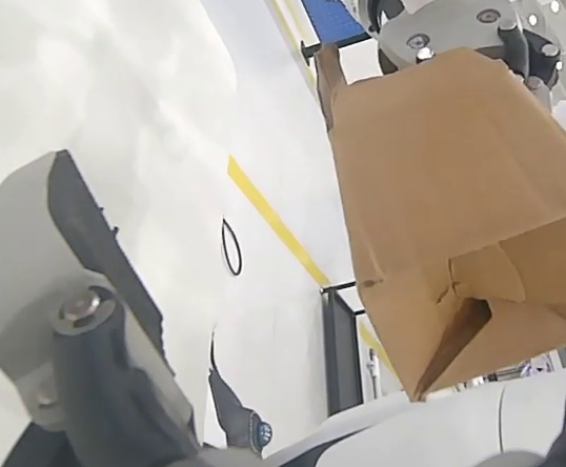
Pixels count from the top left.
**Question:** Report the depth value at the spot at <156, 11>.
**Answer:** 45.6 centimeters from the camera.

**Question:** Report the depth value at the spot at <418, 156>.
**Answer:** 16.9 centimeters from the camera.

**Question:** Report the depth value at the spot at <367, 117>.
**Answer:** 19.4 centimeters from the camera.

